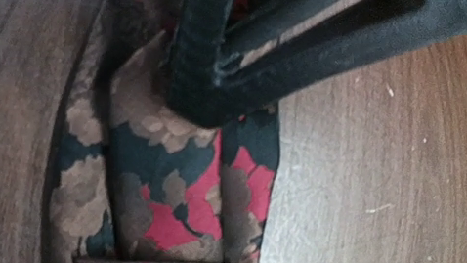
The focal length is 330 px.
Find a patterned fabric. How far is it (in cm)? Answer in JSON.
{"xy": [154, 189], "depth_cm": 9.2}
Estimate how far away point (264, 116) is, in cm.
10.5
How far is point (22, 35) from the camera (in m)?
0.10
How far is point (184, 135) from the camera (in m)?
0.09
